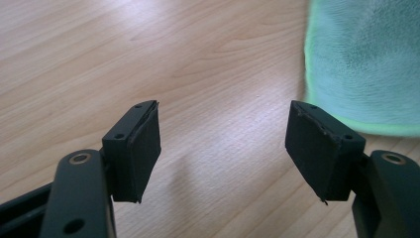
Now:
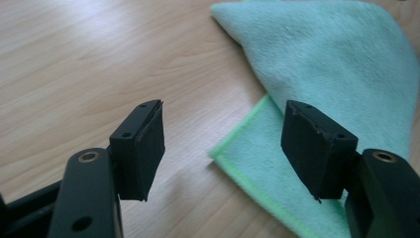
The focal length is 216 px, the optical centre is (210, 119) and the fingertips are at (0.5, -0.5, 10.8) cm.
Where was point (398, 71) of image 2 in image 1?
out of view
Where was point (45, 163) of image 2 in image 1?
[99, 142]
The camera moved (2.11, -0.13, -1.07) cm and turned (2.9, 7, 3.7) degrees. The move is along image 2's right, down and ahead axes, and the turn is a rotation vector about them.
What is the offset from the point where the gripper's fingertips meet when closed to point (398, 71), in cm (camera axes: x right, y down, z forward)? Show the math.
In image 1: out of view, so can't triangulate
Depth ≈ 17.9 cm
Right of the camera ≈ 15.8 cm
Down from the camera ≈ -4.0 cm
From the fingertips = (right, down, depth) - fingertips = (15.8, -4.0, 17.9) - (0.5, -0.5, 10.8) = (15.3, -3.5, 7.1) cm
Between the fingers? no
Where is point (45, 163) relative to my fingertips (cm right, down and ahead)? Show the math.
In image 1: (99, 142)
Lens distortion: small, but the parallax is too slight for a reliable depth
Depth ≈ 14.4 cm
Right of the camera ≈ -11.2 cm
Down from the camera ≈ 3.0 cm
From the fingertips = (right, down, depth) - fingertips = (-11.2, 3.0, 14.4) - (0.5, -0.5, 10.8) = (-11.7, 3.5, 3.6) cm
Between the fingers? no
